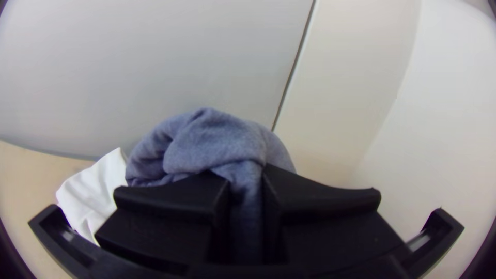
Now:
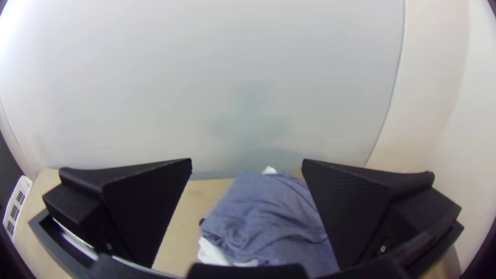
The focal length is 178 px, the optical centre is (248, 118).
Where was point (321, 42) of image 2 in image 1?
[194, 51]
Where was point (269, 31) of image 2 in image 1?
[147, 37]
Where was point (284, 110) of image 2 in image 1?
[155, 110]
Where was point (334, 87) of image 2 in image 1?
[205, 95]
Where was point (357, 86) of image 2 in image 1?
[234, 97]
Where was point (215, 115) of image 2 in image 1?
[99, 105]
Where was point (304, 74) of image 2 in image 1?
[173, 79]
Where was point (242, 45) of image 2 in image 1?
[124, 47]
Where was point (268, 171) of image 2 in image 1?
[116, 156]
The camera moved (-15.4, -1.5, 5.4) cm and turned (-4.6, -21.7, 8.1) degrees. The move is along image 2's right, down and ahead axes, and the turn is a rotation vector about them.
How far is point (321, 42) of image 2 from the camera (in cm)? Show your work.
Match in image 1: (194, 51)
Lens distortion: too large to triangulate
Depth ≈ 32.2 cm
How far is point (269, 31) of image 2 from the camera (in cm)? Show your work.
Match in image 1: (147, 37)
Lens distortion: too large to triangulate
Depth ≈ 30.3 cm
